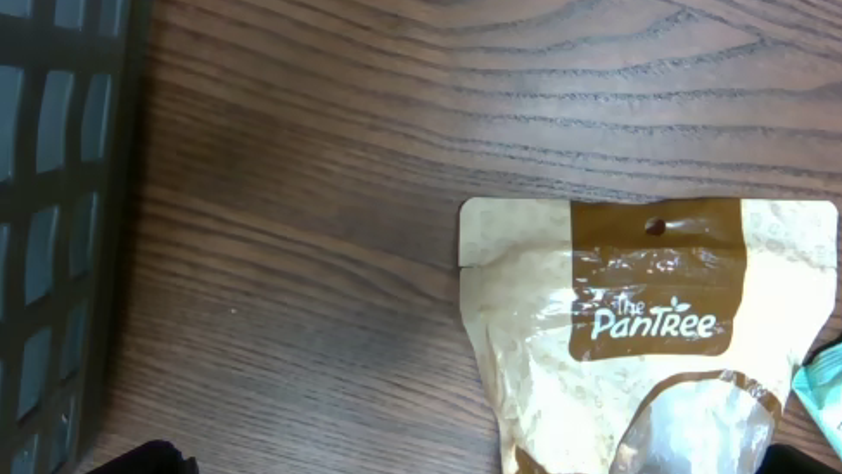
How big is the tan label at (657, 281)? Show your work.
Actual span: about 5.9 cm
Endpoints: (655, 204), (659, 353)
Apparent span = sqrt((659 - 655)^2 + (353 - 204)^2) = 149 px
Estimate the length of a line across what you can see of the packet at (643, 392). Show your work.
Actual span: about 13.0 cm
Endpoints: (486, 392), (787, 392)
Apparent span = 787 - 486 = 301 px
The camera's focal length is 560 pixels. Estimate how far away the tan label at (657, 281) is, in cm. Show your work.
Depth = focal length * actual span / apparent span = 560 * 5.9 / 149 = 22.2 cm
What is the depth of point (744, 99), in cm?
21.7
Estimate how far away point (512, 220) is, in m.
0.22
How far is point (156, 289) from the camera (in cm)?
23.2
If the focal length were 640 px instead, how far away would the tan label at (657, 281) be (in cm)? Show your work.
Depth = focal length * actual span / apparent span = 640 * 5.9 / 149 = 25.3 cm
